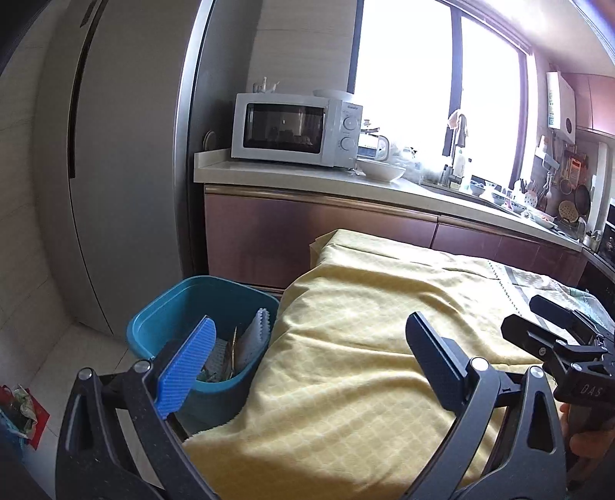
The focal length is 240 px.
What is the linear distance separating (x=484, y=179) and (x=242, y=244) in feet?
4.883

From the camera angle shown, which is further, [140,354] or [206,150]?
[206,150]

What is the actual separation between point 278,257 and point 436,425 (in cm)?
62.4

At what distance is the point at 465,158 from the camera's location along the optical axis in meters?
1.061

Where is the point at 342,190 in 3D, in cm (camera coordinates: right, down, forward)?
(8.7, -15.9, 62.2)

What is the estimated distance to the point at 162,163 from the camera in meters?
0.490

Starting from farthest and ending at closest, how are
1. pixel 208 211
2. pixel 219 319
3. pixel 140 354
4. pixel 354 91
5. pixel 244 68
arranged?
pixel 354 91, pixel 244 68, pixel 208 211, pixel 219 319, pixel 140 354

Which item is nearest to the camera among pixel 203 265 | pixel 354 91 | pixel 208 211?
pixel 208 211

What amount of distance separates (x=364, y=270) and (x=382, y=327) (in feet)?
0.340

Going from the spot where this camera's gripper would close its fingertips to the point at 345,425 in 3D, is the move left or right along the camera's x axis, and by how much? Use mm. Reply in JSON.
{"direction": "right", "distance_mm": 27}

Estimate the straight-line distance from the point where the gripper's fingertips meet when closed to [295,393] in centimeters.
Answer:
8.5

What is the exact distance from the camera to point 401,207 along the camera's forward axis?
65.2 cm

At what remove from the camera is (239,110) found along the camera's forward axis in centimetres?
69.4

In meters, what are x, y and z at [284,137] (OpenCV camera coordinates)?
(-0.089, -0.381, 0.744)

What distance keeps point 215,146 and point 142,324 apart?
2.154 feet

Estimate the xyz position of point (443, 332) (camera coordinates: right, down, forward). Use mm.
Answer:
(160, 100, 239)

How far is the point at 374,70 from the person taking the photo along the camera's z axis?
1006mm

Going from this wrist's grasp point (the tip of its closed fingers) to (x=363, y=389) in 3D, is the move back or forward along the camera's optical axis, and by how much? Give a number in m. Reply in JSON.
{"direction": "forward", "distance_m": 0.039}

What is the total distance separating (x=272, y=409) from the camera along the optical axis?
0.470ft

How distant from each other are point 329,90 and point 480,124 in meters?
1.146

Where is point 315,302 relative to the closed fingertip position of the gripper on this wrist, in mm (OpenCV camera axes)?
(6, 27, 140)

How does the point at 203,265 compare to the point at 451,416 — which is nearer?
the point at 451,416

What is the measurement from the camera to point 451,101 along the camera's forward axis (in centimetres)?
104.2

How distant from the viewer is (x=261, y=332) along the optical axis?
0.967ft

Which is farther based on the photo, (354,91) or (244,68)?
(354,91)

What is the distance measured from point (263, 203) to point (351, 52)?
1033 millimetres

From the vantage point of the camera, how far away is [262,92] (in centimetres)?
82.7
